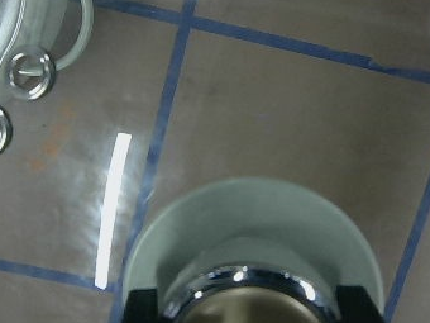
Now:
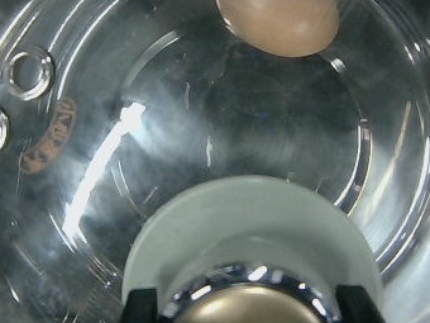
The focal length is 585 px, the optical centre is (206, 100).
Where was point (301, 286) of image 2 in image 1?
moved
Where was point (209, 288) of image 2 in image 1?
moved
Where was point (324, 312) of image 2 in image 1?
moved
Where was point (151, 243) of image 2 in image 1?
moved
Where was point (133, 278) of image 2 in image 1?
moved
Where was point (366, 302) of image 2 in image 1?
on the gripper
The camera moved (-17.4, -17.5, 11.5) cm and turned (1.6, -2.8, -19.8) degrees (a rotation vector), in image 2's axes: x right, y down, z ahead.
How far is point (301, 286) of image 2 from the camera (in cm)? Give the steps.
Same point in image 1: it moved, so can't triangulate
Estimated depth ≈ 13.3 cm
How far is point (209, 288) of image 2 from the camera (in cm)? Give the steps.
Same point in image 1: it moved, so can't triangulate
Estimated depth ≈ 13.3 cm
